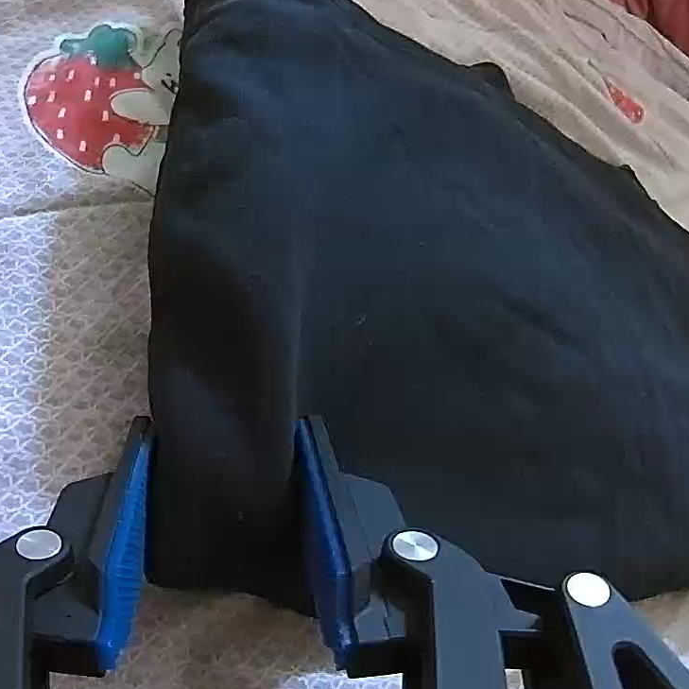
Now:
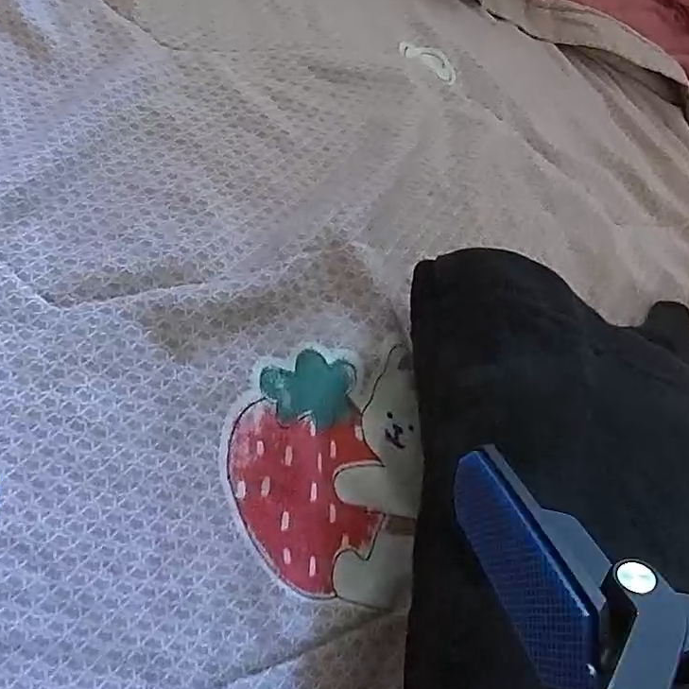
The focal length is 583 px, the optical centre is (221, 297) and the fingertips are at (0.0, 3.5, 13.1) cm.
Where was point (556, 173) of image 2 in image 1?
out of view
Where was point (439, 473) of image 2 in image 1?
[185, 68]
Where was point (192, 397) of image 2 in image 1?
[5, 50]
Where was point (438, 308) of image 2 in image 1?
out of view
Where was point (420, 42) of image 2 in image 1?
out of view
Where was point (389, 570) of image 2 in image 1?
[156, 163]
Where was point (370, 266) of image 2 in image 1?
out of view
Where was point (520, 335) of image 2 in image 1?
out of view
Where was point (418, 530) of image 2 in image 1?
[171, 117]
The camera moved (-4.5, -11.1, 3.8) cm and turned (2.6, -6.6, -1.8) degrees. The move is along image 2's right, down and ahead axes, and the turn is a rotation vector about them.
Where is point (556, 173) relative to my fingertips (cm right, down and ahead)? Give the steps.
Match in image 1: out of view, so can't triangulate
Depth: about 25.7 cm
Right of the camera: about 17.0 cm
Down from the camera: about -6.3 cm
Offset = (right, down, depth) - fingertips = (17.0, -6.3, 25.7) - (0.0, 3.5, 13.1) = (17.0, -9.8, 12.6) cm
Between the fingers? no
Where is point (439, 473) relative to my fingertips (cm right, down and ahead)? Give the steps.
Match in image 1: (185, 68)
Lens distortion: too large to triangulate
Depth: about 14.2 cm
Right of the camera: about 5.8 cm
Down from the camera: about 4.6 cm
Offset = (right, down, depth) - fingertips = (5.8, 4.6, 14.2) - (0.0, 3.5, 13.1) = (5.8, 1.1, 1.1) cm
Between the fingers? no
